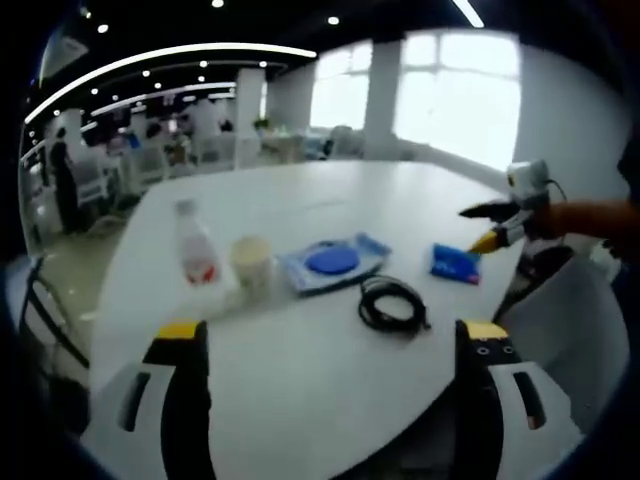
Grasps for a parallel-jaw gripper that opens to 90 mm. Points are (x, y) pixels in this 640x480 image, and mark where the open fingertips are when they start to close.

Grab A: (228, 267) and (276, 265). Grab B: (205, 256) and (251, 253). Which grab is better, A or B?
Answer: A

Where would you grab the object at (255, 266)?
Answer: [[225, 268], [278, 260]]

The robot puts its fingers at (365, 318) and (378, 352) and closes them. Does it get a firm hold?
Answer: No

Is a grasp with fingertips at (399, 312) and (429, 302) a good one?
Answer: Yes

